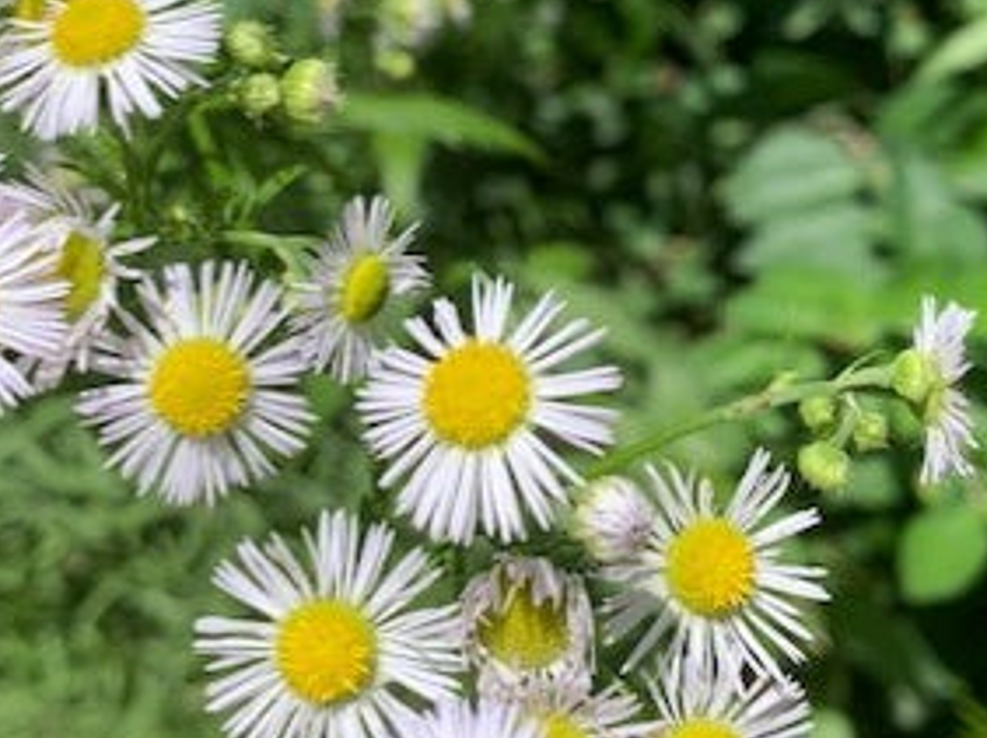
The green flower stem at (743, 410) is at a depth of 19.3 centimetres.
